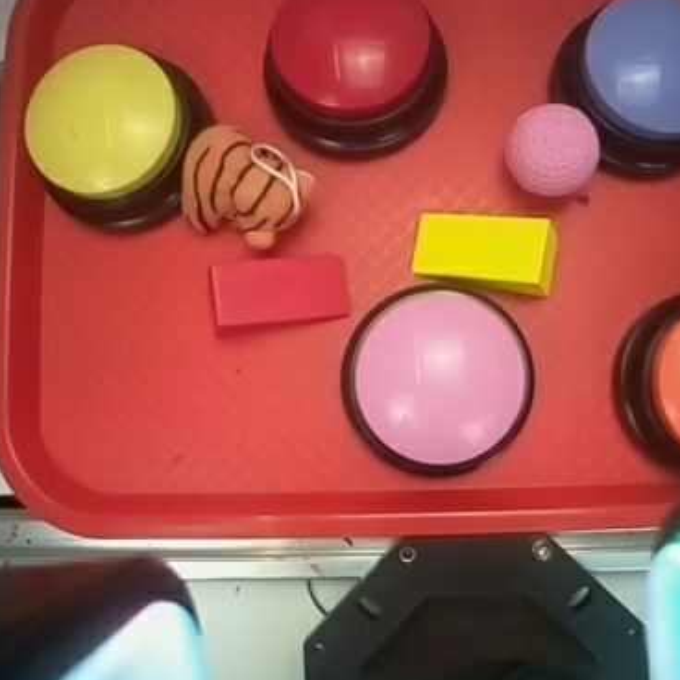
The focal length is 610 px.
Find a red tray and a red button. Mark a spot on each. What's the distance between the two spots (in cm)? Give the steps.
Red tray: pixel (139, 424), depth ≈ 29.5 cm
Red button: pixel (350, 36), depth ≈ 27.1 cm
Offset in the image plane ≈ 20.7 cm
Depth offset = 29.5 - 27.1 = 2.4 cm
Straight-line distance = sqrt(offset in the image plane^2 + depth offset^2) = sqrt(20.7^2 + 2.4^2) = 20.8 cm
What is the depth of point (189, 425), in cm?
29.5
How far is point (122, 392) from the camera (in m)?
0.295
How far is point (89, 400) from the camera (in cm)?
29.5
